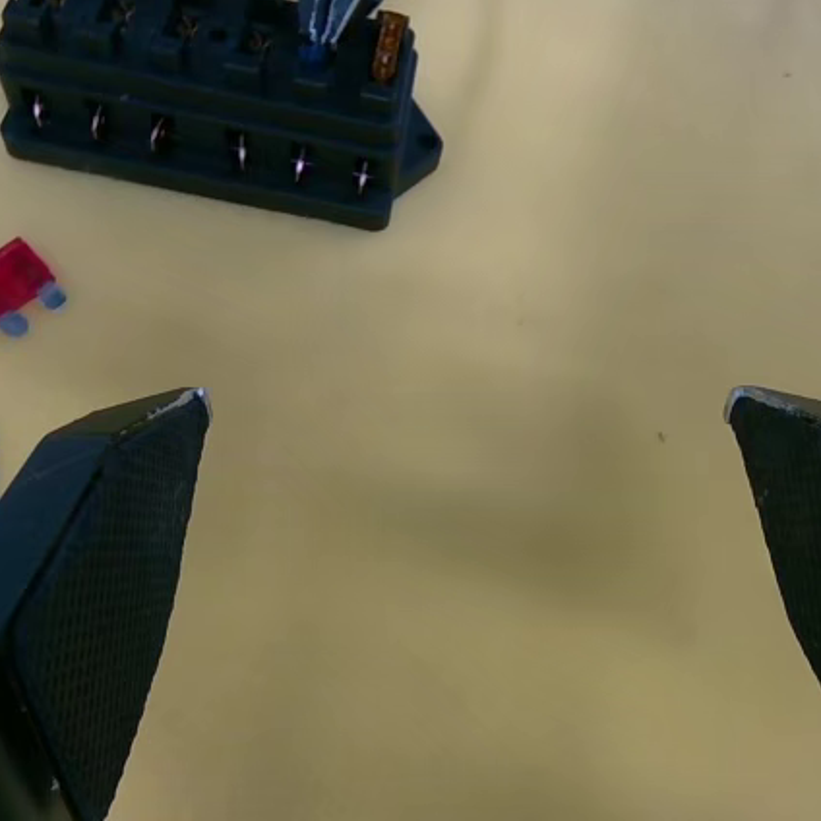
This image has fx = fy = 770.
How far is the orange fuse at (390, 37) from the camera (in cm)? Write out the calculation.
Actual size ≈ 1.7 cm
Edge pixels: (384, 82), (394, 12)
Size in pixels = √((394 − 384)² + (82 − 12)²) = 71 px
Depth = focal length × actual size ÷ size in pixels = 770 × 1.7 ÷ 71 = 18.4 cm
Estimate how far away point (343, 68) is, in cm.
18.0
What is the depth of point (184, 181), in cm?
19.0
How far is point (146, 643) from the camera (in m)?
0.079
